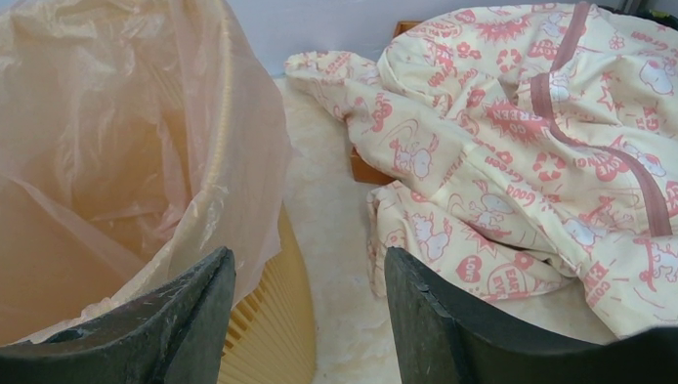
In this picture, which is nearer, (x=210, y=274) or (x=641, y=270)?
(x=210, y=274)

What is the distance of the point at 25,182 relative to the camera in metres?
0.308

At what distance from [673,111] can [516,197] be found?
169mm

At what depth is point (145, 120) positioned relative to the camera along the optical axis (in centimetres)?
32.3

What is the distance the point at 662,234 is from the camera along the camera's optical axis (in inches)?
14.69

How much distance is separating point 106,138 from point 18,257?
0.109m

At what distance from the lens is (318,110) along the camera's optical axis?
0.604m

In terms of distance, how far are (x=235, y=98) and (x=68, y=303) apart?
0.826ft

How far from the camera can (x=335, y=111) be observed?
546 mm

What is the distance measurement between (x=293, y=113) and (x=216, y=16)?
1.245 ft

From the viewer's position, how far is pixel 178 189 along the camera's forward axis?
0.373 meters

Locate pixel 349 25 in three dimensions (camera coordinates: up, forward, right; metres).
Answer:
(0.250, 0.637, 0.015)

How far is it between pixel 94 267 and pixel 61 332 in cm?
31.1

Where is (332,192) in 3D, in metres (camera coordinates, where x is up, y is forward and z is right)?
(0.000, 0.518, -0.008)

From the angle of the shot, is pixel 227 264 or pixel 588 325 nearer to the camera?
pixel 227 264

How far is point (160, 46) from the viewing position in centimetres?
28.3

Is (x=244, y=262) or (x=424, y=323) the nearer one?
(x=424, y=323)

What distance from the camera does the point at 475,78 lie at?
0.433 m

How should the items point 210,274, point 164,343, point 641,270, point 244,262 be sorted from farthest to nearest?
1. point 641,270
2. point 244,262
3. point 210,274
4. point 164,343

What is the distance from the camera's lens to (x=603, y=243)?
33.0 cm

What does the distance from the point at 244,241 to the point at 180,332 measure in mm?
87

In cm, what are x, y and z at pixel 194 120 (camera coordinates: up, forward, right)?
(5.2, 30.5, -10.5)

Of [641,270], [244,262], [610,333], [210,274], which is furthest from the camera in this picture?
[610,333]
